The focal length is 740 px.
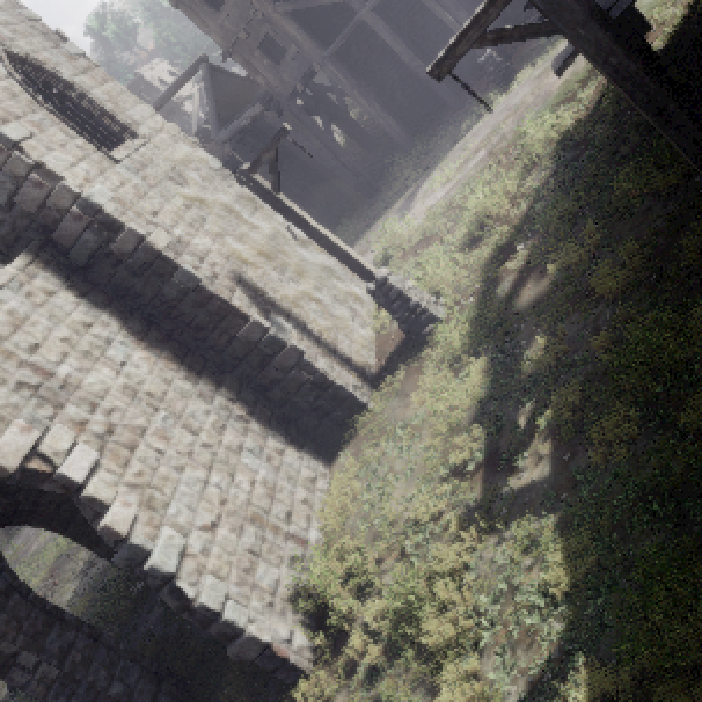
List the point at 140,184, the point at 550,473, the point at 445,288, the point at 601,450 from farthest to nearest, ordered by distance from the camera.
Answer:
the point at 445,288, the point at 140,184, the point at 550,473, the point at 601,450

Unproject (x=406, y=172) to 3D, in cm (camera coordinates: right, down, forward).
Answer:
(205, -651, 2620)

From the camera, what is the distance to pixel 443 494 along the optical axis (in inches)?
462

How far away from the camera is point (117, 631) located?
1788cm

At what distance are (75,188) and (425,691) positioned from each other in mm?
9947

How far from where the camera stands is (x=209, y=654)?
13.8 meters

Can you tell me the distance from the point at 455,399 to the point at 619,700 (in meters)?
6.70

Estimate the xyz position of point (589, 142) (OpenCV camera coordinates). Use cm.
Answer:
(524, -459, 1553)

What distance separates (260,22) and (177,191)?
13943 millimetres

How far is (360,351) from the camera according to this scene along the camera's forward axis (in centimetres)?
1674

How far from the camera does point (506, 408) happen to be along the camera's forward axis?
468 inches

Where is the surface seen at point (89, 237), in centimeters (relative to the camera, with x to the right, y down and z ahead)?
(-473, -213, 1375)

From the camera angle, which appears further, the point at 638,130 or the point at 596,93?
the point at 596,93

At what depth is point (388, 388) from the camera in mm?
15385

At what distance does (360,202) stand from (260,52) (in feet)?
22.8

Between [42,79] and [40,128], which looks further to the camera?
[42,79]

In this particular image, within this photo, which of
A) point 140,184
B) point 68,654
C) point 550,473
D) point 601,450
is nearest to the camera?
point 601,450

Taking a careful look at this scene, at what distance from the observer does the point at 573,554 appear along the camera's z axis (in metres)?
8.49

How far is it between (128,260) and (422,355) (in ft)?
19.8

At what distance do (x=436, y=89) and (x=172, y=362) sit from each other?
57.8 feet

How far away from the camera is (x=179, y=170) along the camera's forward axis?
55.7ft

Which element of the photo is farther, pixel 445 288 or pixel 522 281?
pixel 445 288

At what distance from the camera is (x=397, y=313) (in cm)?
1589
